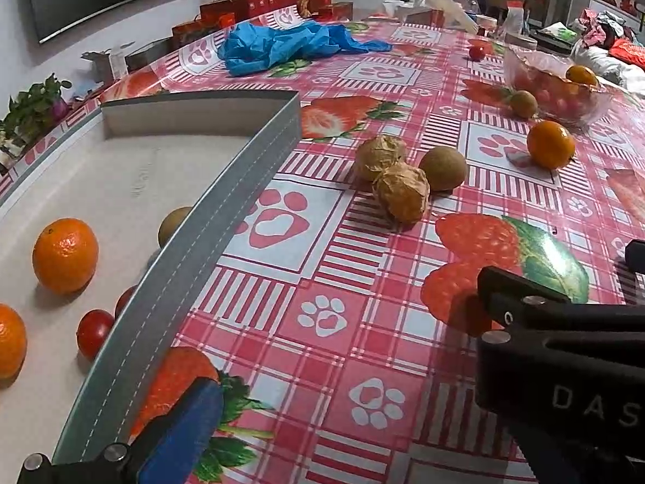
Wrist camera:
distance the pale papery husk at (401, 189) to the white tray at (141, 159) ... 19.4 centimeters.
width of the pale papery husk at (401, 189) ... 2.7 centimeters.
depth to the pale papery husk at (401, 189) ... 14.8 centimeters.
